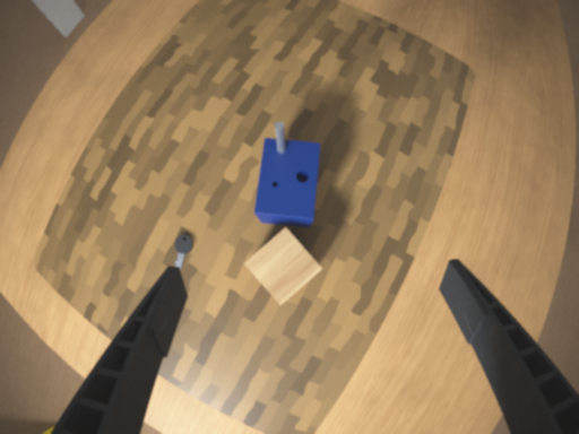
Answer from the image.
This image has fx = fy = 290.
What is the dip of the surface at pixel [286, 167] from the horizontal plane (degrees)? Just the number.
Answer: 0
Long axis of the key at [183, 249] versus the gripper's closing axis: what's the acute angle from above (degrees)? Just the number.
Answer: 66
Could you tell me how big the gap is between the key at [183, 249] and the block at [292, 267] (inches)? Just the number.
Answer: 2.3
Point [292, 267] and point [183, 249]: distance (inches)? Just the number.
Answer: 4.3
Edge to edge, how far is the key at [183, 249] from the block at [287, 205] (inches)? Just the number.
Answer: 2.7
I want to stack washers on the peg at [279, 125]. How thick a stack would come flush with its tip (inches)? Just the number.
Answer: 1.6
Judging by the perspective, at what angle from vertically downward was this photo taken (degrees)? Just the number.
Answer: 9
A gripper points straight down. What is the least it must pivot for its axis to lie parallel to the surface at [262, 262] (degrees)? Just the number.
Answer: 90
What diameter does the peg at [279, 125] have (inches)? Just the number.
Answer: 0.2
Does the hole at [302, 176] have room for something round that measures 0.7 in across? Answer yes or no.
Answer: No
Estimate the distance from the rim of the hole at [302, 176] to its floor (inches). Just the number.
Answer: 0.5
